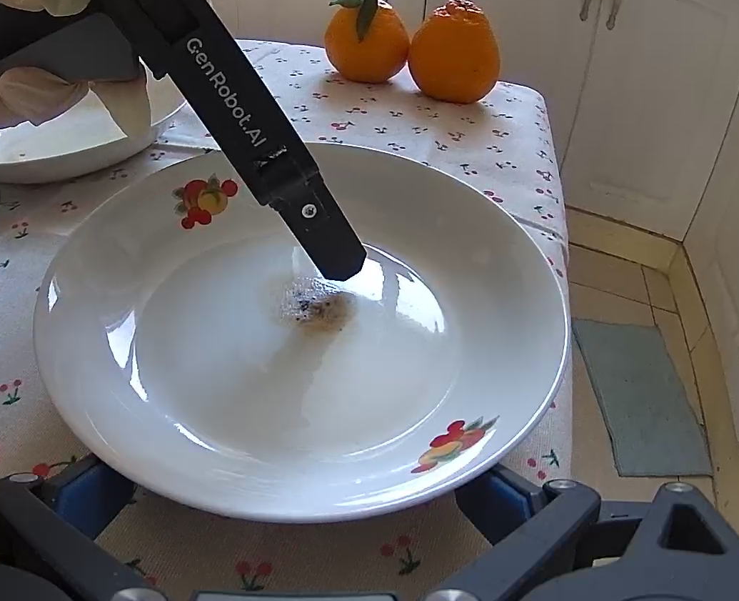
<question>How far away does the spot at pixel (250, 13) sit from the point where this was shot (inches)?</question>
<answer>44.4 in.</answer>
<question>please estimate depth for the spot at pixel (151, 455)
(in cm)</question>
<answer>11.4 cm.</answer>
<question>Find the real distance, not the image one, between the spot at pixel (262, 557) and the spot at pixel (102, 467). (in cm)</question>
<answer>5.8 cm.</answer>
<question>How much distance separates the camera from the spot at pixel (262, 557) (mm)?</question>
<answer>136 mm.</answer>
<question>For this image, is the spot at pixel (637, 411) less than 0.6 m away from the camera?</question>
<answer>No.</answer>
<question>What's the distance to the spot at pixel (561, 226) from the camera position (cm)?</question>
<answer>30.3 cm.</answer>
